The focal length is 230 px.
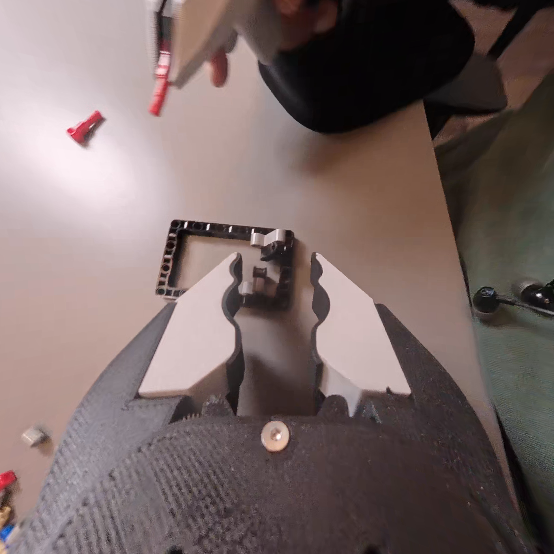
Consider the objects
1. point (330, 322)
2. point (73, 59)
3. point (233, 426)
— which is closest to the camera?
point (233, 426)

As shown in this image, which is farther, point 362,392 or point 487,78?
point 487,78

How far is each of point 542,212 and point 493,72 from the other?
32.3cm

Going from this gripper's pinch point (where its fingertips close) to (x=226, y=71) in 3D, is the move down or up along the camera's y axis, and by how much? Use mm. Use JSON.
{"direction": "up", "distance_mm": 111}

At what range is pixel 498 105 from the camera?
296mm

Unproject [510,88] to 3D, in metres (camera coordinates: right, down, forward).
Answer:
(1.187, -0.959, 1.183)

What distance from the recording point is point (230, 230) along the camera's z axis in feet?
0.54

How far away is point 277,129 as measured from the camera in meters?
0.19

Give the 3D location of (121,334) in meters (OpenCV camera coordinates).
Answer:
(-0.104, 0.038, 0.154)

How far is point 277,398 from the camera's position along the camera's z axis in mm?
147

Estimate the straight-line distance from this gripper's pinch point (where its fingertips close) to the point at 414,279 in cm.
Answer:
10.0

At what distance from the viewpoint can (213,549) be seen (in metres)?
0.04

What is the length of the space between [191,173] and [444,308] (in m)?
0.21

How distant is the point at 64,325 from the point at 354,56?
0.30 m

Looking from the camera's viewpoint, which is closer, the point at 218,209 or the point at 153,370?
the point at 153,370

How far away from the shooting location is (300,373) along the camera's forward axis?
15.1 cm

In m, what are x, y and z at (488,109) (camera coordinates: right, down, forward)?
(0.268, -0.212, 0.294)

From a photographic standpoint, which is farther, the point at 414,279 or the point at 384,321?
the point at 414,279

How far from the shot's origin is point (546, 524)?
0.12 m

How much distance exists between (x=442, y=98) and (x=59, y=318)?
448 mm

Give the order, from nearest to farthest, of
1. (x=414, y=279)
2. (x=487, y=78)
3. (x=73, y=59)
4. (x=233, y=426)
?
(x=233, y=426) < (x=414, y=279) < (x=73, y=59) < (x=487, y=78)

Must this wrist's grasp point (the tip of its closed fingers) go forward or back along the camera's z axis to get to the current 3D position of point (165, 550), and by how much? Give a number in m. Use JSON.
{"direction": "back", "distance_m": 0.116}

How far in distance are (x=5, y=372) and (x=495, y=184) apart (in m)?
0.35

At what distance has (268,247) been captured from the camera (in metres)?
0.15

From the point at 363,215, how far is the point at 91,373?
0.22 m

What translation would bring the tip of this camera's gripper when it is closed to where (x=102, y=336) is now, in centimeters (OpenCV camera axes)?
(-11.6, 5.4, 0.1)

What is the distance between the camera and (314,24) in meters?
0.15
